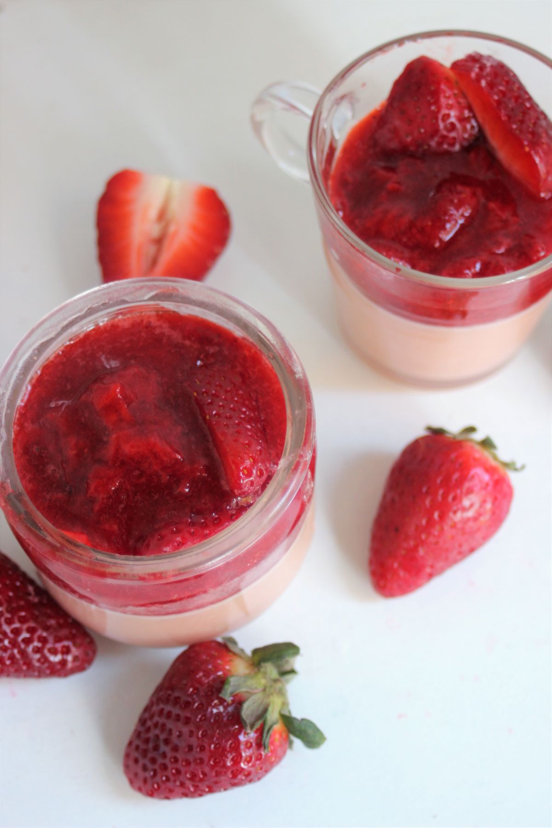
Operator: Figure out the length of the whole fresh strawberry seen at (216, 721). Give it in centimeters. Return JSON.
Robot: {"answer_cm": 4.8}
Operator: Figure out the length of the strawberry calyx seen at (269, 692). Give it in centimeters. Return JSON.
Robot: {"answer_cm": 3.0}
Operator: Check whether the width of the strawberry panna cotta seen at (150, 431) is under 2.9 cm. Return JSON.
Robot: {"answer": false}
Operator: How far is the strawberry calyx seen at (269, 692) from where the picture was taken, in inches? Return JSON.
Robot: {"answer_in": 12.8}
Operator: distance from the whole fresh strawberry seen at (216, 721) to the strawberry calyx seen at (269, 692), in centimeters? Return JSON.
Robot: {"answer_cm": 1.4}
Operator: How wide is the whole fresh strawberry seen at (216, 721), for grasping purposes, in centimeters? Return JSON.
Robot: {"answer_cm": 3.3}
